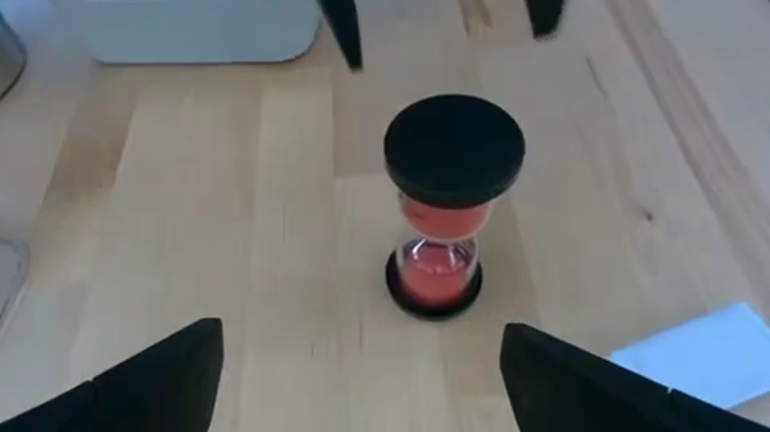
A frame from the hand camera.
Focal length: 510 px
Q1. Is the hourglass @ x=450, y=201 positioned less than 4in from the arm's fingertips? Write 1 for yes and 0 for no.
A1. 1

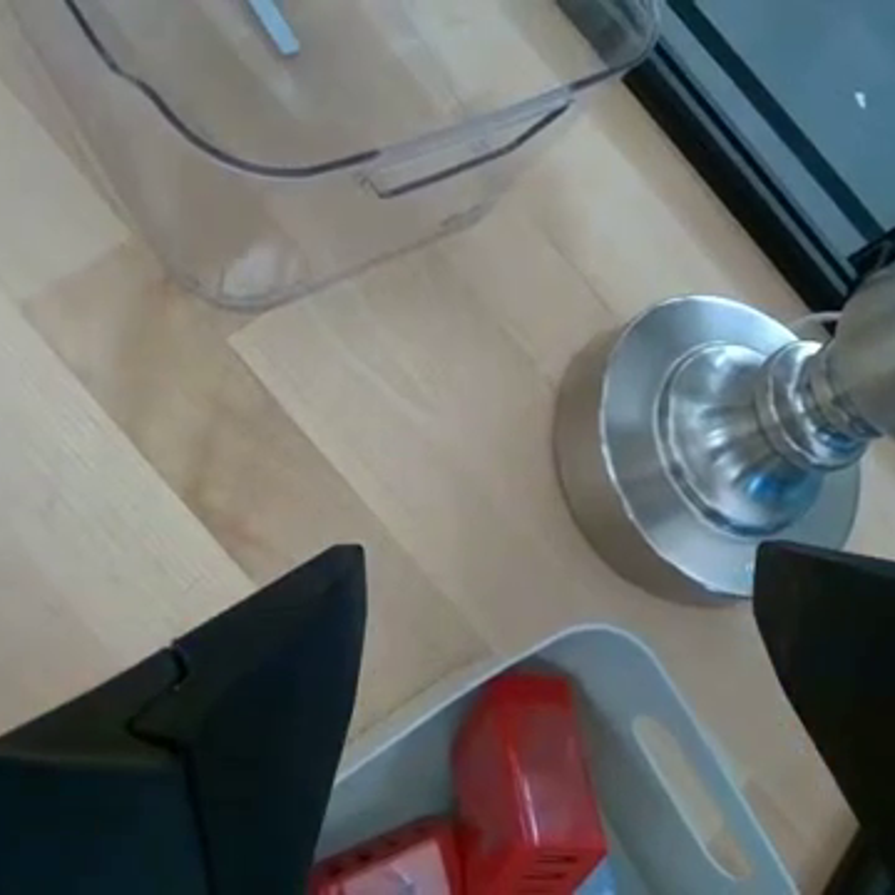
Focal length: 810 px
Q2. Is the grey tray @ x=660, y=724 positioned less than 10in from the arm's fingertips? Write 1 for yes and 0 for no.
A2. 1

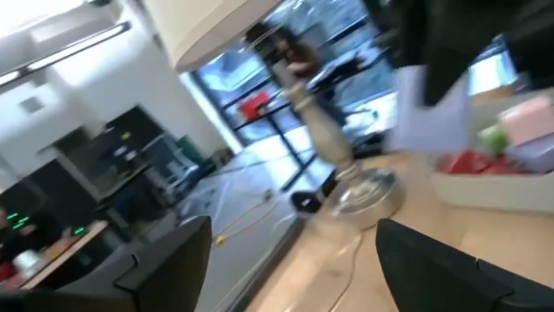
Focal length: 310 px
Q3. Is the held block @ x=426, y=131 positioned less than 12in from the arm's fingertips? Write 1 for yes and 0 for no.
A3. 1

